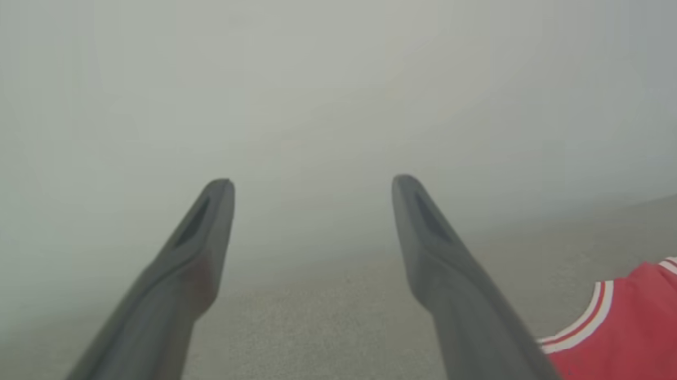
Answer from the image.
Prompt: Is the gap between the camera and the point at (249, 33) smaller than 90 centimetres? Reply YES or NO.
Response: YES

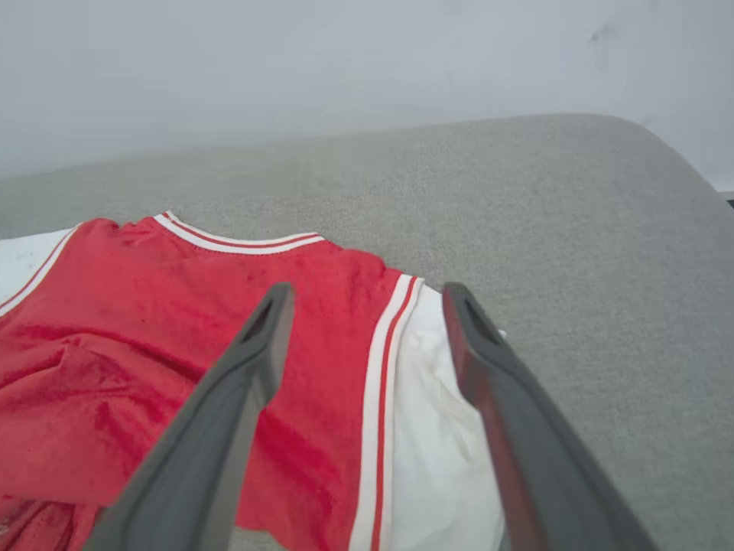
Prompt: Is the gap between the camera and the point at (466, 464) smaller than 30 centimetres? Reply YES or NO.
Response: YES

